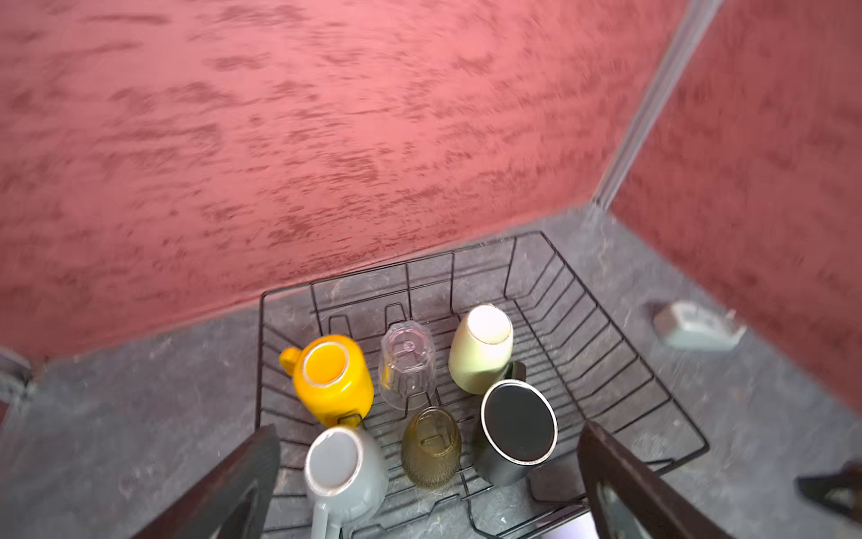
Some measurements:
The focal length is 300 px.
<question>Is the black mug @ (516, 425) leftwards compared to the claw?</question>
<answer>No</answer>
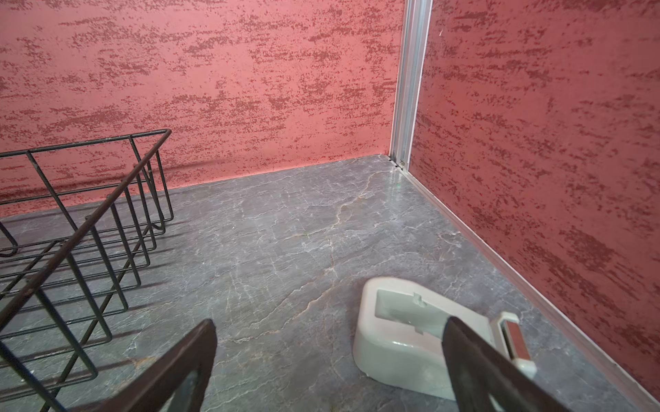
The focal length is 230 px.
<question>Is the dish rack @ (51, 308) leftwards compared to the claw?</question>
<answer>Yes</answer>
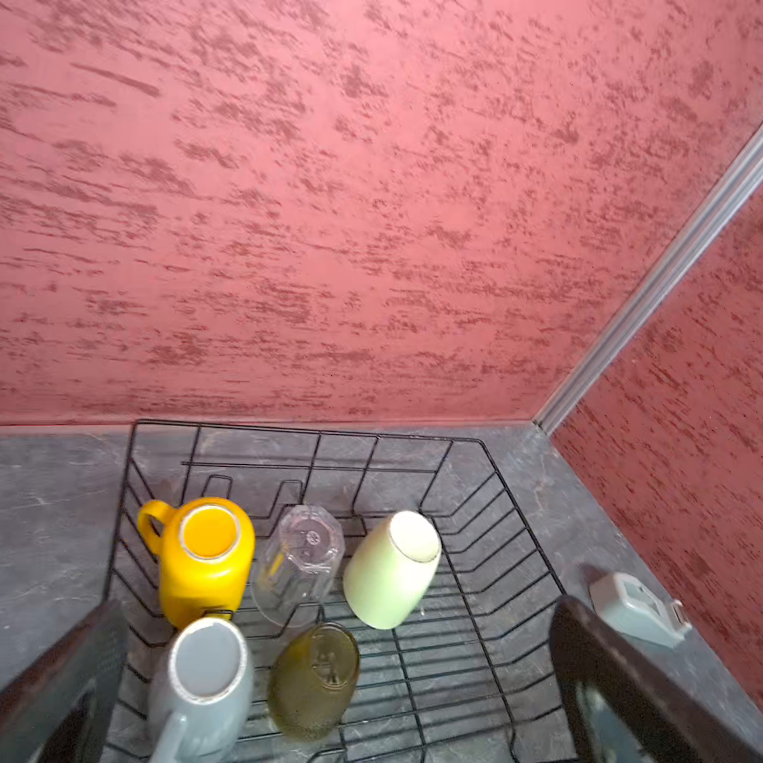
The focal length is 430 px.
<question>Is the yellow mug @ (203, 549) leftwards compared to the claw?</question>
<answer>Yes</answer>
